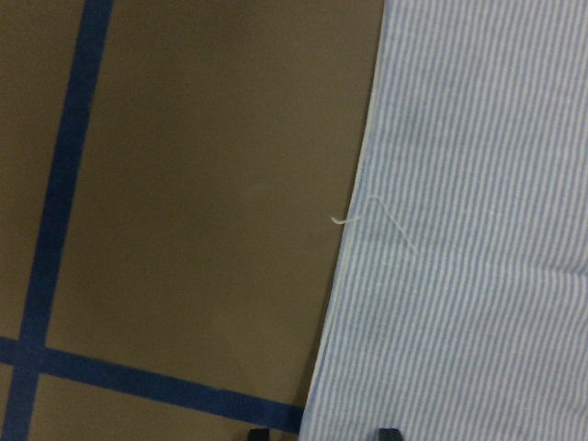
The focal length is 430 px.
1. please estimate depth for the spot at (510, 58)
~142 mm
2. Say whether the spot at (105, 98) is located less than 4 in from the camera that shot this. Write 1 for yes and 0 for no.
0
